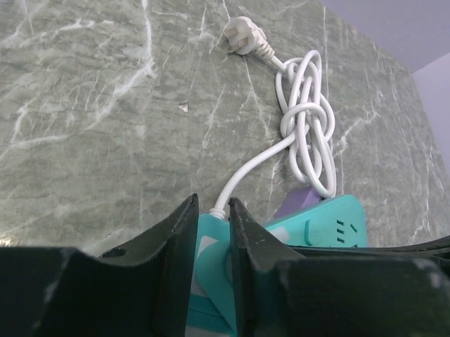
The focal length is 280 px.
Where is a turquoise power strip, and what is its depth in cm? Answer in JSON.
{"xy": [335, 222], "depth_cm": 18.7}
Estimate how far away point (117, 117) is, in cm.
19.3
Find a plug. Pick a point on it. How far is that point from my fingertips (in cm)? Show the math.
Where the fingertips would meet: pixel (213, 203), depth ≈ 14.9 cm
Plug: pixel (246, 38), depth ≈ 27.9 cm
Ahead = object depth - fingertip depth = 27.9 - 14.9 = 13.0 cm
Right of the fingertips ≈ 2.9 cm
Down from the fingertips ≈ -15.2 cm
Distance = √(ahead² + right² + down²) = √(13.0² + 2.9² + (-15.2)²) = 20.2 cm
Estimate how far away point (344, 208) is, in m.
0.20
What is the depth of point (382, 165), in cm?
40.5
